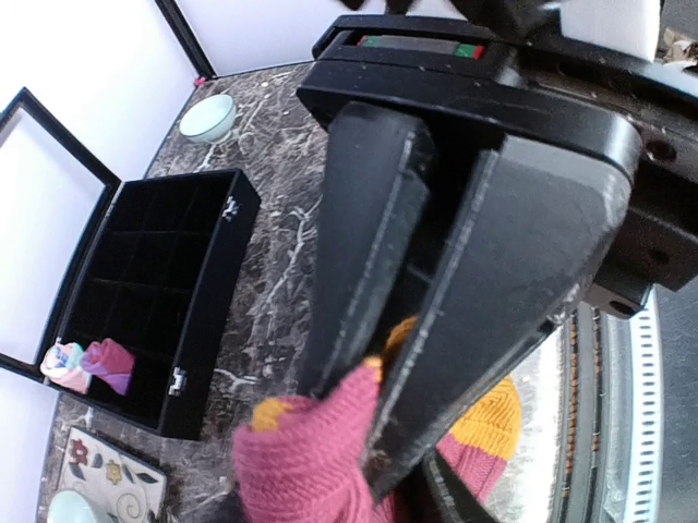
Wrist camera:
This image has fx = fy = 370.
**Guess how far pixel (x=223, y=67) is from the lens.**
Roughly 85.0 cm.

**Guess how far pixel (x=553, y=473) is from the lens.**
Roughly 29.3 cm.

**Guess how far pixel (x=558, y=460) is from the lens.**
Roughly 29.7 cm.

**Guess how far pixel (x=230, y=184) is from the lens.**
Roughly 49.0 cm.

**Guess how far pixel (x=578, y=387) is from the lens.**
Roughly 32.5 cm.

**Guess how far pixel (x=308, y=216) is from the lens.**
Roughly 51.2 cm.

